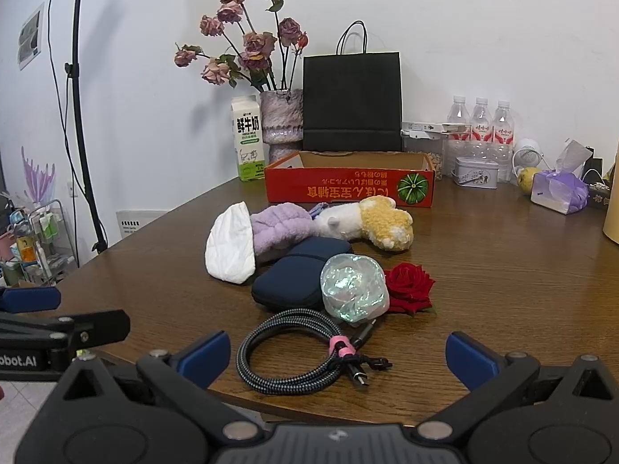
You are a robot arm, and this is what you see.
With the white-and-yellow plush toy at (374, 222) as the fixed target, is the lamp stand at (78, 113) moved down or up in the image?
down
Going by the photo, to move the open red cardboard box at (349, 184) to where the white cloth at (229, 248) is, would you go right or left?
left
To get to the white cloth at (229, 248), what vertical direction in the photo does the lamp stand at (78, 113) need to move in?
down
width of the iridescent plastic ball at (354, 286) more than 0.04 m? Reply YES or NO.
YES.
The white cloth at (229, 248) is the target. Does the lamp stand at (78, 113) need to go farther from the camera or closer to it to reach it? Answer with one word.
closer
If the camera stays put, does the lamp stand at (78, 113) need to go right or left to end up horizontally centred?
right
Picture-wise, is the lamp stand at (78, 113) up or down from the red rose at (408, 286)?
up
in the image, relative to the iridescent plastic ball at (354, 286), is the white cloth at (229, 248) left or right?
left
